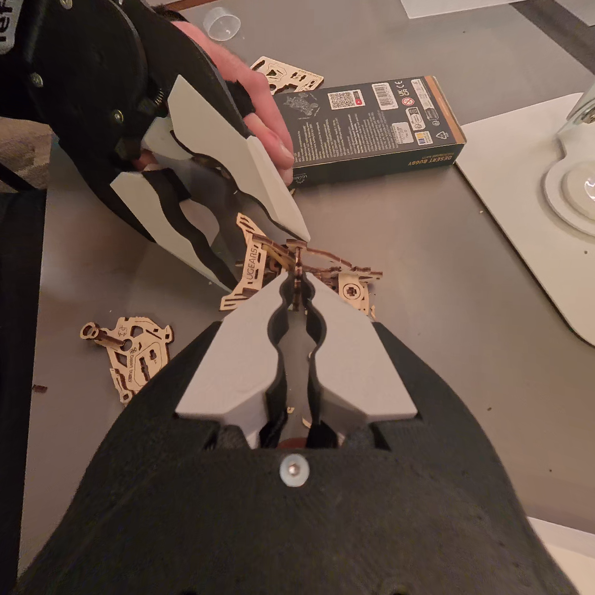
[request] From this vantage point, how far off is the spot at pixel (591,473) in centimeters?
[reply] 14.7 centimeters
[request] From this vantage point, how far off is the spot at pixel (38,145) in centimeters?
[reply] 126.4 centimeters
[request] From this vantage point, how far off is the spot at pixel (508,440) in centimeters?
[reply] 15.6 centimeters
[request] From this vantage point, how far off is the spot at pixel (486,103) in centimeters?
[reply] 25.4 centimeters
